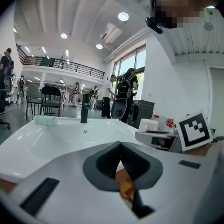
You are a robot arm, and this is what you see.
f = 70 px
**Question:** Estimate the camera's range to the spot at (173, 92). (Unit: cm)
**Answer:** It's 150.5cm away.

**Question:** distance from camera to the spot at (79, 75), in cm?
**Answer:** Its depth is about 491.3cm.

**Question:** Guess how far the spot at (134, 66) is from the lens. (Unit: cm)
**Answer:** It's 336.6cm away.

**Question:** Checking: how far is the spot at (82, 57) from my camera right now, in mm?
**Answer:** The spot at (82, 57) sits about 4612mm away.

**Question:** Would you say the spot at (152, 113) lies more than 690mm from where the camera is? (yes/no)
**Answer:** Yes

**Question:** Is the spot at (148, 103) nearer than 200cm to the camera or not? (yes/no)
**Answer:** Yes

